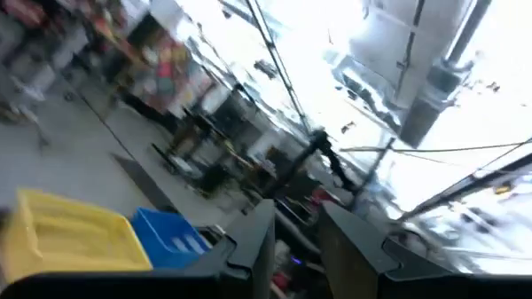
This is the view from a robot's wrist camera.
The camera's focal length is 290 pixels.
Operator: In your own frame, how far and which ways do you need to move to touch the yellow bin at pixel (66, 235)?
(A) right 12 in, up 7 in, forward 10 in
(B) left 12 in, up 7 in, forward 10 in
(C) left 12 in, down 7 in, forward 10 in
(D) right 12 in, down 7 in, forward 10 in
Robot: (C)
